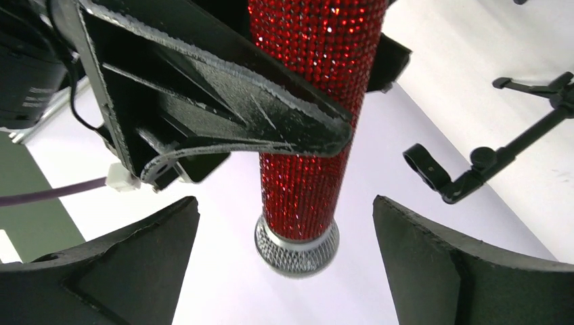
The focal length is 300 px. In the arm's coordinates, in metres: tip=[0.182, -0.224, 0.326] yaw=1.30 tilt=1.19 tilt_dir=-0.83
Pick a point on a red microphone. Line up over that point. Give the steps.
Red microphone: at (317, 34)
Going straight down, the gripper lands at: (287, 202)
Error right in the image ≈ -0.048 m (as if seen from straight overhead; perspective puts the point's pixel right of the landing spot)
Error up in the image ≈ 0.055 m
Image right, in the arm's axes = (cos(yaw), sin(yaw)) = (cos(1.30), sin(1.30)) = (0.267, 0.964)
Image up, in the arm's axes = (-sin(yaw), cos(yaw)) = (-0.964, 0.267)
Move = error right × image right + error up × image up = -0.048 × (0.267, 0.964) + 0.055 × (-0.964, 0.267) = (-0.066, -0.032) m
Goal = tip + move = (0.182, -0.224) + (-0.066, -0.032) = (0.116, -0.256) m
Length of the move = √((-0.066)² + (-0.032)²) = 0.073 m
Lined up already (within 0.02 m)? 0.073 ≥ 0.02, so no
